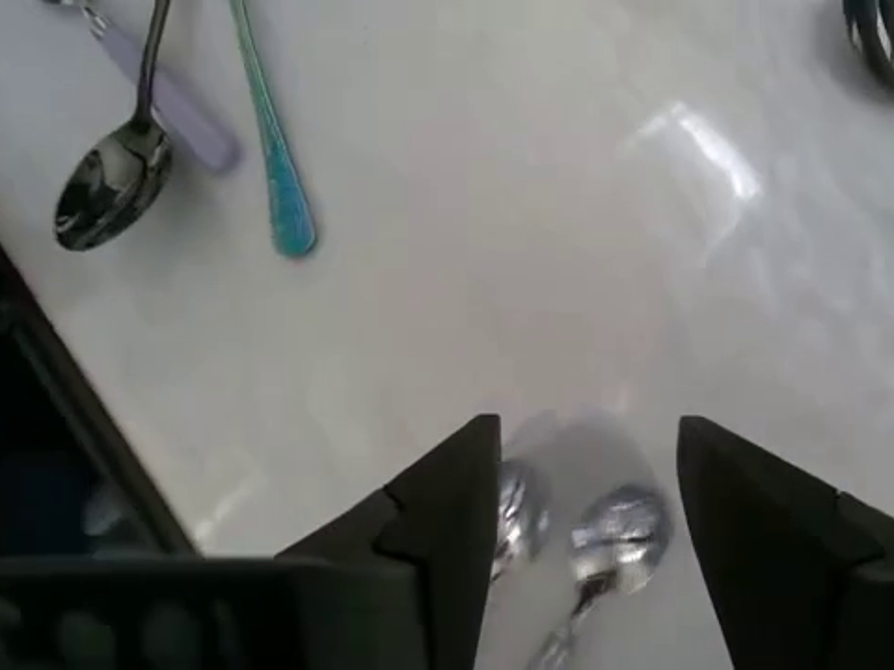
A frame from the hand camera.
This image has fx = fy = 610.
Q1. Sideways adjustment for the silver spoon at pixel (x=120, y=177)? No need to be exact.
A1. It's 7 inches left.

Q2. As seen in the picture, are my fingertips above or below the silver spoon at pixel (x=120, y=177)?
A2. The fingertips appear below the silver spoon at pixel (x=120, y=177) in the picture.

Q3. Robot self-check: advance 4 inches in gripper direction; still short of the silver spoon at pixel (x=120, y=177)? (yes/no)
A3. Yes

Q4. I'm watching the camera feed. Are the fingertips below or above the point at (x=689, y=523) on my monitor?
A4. The fingertips appear above the point at (x=689, y=523) in the camera image.

